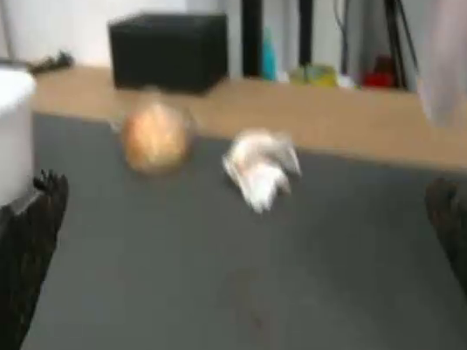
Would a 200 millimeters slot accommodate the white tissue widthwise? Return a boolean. True
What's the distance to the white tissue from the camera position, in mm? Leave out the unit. 481
